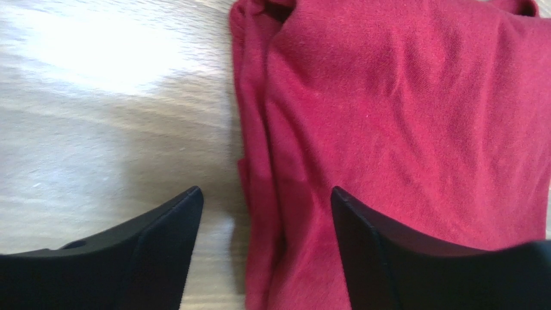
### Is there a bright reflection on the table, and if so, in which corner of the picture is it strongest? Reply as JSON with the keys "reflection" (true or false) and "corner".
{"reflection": true, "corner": "top left"}

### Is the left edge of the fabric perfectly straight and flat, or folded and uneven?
Folded and uneven

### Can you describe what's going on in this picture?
A piece of red fabric lies on a shiny surface with a wood-like grain, with folds along its left side. Two dark gripper fingers reach in from the bottom of the view, one over the bare surface and one over the fabric.

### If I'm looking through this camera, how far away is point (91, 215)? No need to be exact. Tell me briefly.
Seen from the camera, point (91, 215) lies at a depth of 5 inches.

